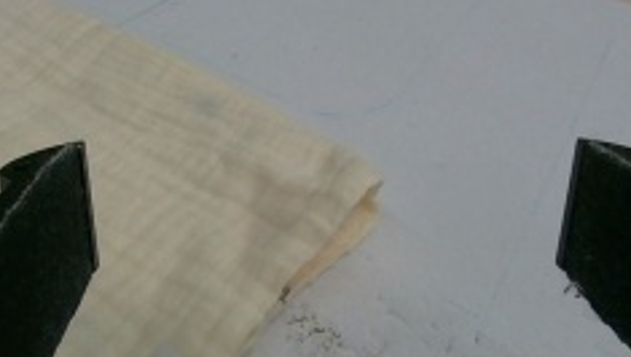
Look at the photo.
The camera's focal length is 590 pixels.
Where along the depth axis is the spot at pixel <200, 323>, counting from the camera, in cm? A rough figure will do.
18 centimeters

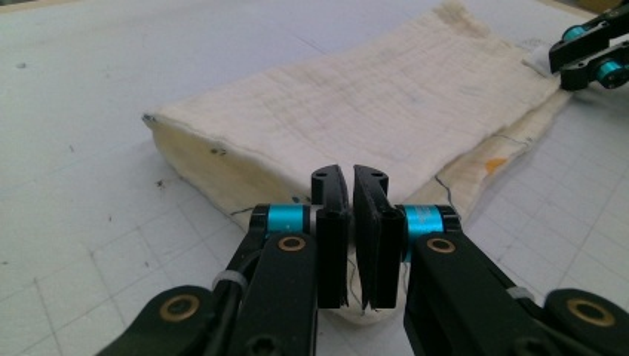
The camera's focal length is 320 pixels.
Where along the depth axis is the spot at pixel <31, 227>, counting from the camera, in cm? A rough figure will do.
14 centimeters

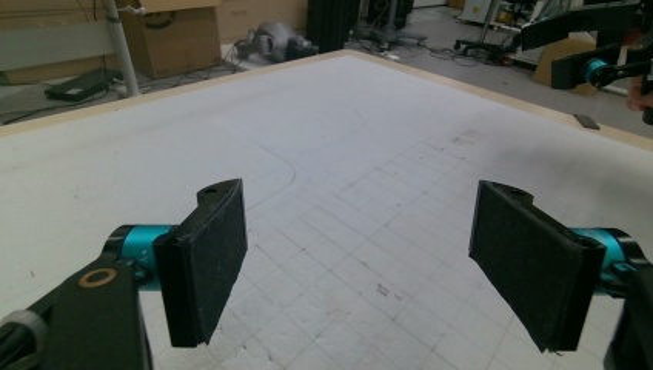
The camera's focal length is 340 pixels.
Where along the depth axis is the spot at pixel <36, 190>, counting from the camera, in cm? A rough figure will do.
25 centimeters

